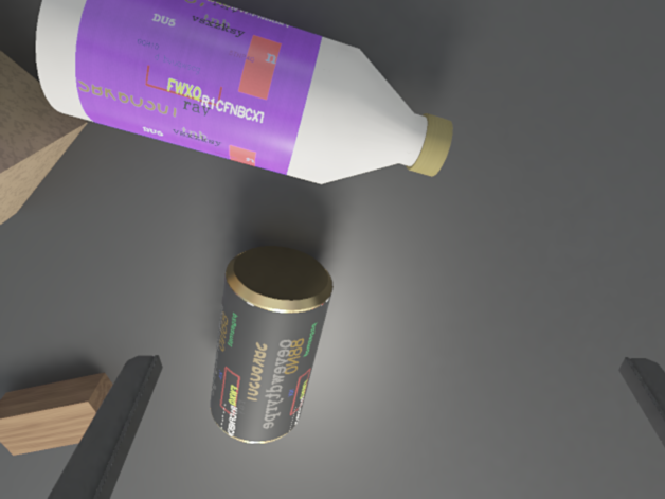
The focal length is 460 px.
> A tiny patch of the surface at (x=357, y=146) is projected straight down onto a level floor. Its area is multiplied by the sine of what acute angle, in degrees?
59°
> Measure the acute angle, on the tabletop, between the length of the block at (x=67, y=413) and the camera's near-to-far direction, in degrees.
76°
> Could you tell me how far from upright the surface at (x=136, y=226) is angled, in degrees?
90°
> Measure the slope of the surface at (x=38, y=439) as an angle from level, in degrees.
0°
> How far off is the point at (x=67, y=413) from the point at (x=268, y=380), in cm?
18 cm
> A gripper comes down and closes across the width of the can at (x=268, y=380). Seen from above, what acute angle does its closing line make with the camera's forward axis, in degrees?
78°
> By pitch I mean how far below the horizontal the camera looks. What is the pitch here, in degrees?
60°
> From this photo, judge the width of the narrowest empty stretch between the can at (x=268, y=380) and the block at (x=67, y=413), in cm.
9 cm
